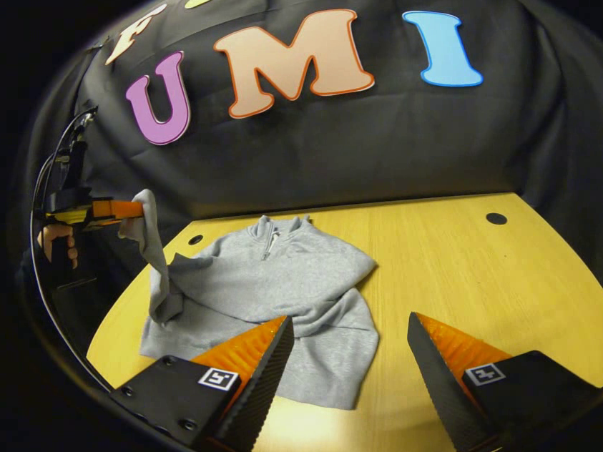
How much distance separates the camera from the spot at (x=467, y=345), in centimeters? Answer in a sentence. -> In camera coordinates, the spot at (x=467, y=345) has a depth of 7.7 centimeters.
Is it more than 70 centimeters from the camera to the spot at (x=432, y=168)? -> No.
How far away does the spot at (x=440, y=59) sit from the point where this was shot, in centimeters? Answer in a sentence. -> Seen from the camera, the spot at (x=440, y=59) lies at a depth of 34.0 centimeters.
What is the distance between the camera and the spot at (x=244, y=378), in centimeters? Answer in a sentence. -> Seen from the camera, the spot at (x=244, y=378) lies at a depth of 7.7 centimeters.
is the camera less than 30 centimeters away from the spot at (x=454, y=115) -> No.
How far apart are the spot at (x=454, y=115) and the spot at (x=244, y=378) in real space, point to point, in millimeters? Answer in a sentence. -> Measured point to point, the spot at (x=454, y=115) and the spot at (x=244, y=378) are 644 millimeters apart.
